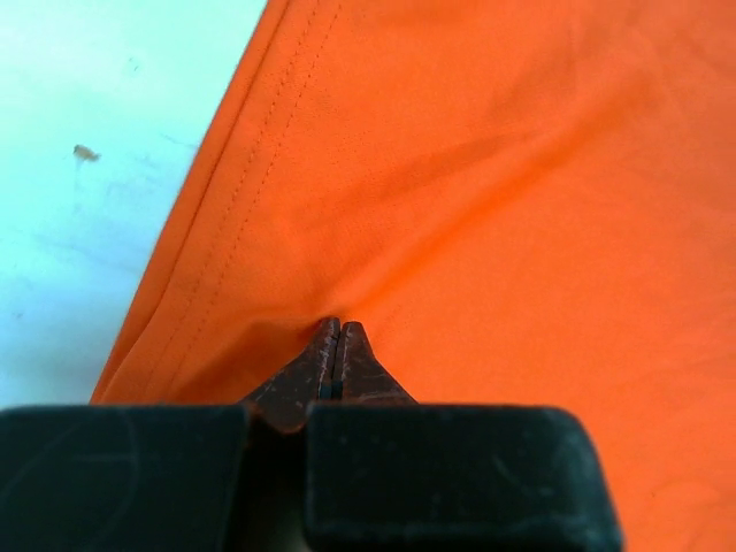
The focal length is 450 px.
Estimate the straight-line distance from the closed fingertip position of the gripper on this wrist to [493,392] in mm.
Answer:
69

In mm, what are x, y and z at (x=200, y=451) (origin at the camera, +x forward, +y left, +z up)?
(33, 12, -13)

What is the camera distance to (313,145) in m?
0.14

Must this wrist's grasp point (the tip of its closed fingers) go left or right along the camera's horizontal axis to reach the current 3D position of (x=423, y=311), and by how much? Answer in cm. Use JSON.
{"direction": "right", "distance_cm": 2.8}

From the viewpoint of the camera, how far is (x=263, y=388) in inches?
3.56

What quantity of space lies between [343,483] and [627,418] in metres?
0.20

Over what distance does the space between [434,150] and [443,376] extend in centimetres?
8.2

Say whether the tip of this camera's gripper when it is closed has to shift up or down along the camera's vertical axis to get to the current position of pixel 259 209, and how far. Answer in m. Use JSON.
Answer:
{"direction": "up", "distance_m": 0.039}

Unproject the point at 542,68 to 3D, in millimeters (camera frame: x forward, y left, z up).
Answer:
(154, -63, 73)

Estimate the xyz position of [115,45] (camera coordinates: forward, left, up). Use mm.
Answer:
(129, 71, 68)

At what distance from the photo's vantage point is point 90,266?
0.14m

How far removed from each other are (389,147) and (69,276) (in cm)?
10.9

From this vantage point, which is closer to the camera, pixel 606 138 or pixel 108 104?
pixel 108 104

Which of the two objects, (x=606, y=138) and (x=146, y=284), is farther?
(x=606, y=138)

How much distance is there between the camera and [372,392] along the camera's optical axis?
8.7 cm

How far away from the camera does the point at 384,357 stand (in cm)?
16.2

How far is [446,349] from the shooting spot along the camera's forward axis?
16.7 centimetres

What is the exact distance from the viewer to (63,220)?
13.6 centimetres

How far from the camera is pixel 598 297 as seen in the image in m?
0.18

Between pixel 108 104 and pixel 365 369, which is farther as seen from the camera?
pixel 108 104

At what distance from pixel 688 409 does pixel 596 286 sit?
0.258 feet

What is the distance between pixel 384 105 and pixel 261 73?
0.04 m

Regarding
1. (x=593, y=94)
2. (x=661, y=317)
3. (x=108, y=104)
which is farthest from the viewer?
(x=661, y=317)

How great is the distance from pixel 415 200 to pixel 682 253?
0.385ft

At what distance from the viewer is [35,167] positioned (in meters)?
0.13

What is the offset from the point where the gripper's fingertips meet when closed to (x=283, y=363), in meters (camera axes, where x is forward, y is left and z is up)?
(0.006, 0.021, -0.012)

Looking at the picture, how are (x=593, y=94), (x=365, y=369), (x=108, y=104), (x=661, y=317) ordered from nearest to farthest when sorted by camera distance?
(x=365, y=369) → (x=108, y=104) → (x=593, y=94) → (x=661, y=317)
